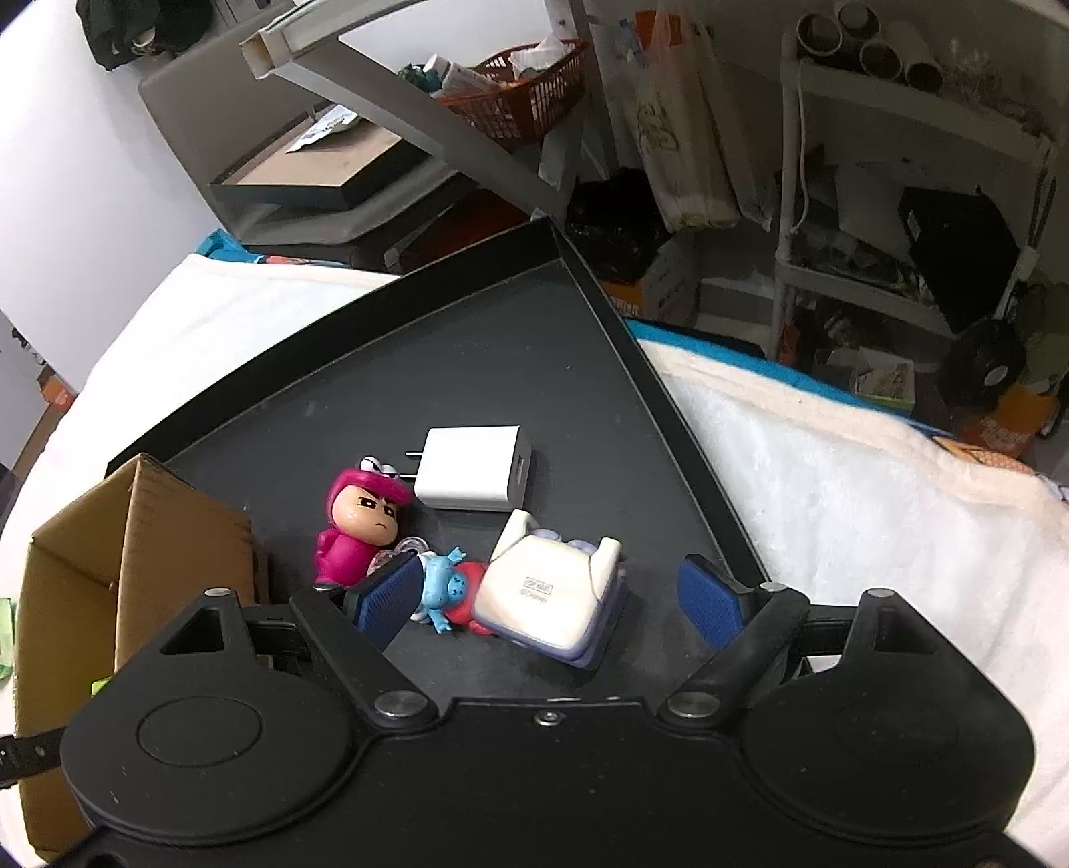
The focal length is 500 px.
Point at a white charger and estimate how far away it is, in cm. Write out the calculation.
Position in the image: (475, 478)
Endpoints: (418, 466), (529, 470)
Apparent span = sqrt((529 - 418)**2 + (470 - 466)**2) = 111 px
Actual span ~ 4.9 cm
Depth = focal length * actual span / apparent span = 500 * 4.9 / 111 = 22.1 cm
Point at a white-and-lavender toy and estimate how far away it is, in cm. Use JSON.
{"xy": [548, 595], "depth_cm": 15.0}
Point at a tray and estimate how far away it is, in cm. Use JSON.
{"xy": [535, 374], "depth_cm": 24.7}
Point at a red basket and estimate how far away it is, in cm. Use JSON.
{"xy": [528, 101], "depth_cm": 41.7}
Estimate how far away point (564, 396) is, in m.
0.24
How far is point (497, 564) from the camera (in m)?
0.16
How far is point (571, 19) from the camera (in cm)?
46.8
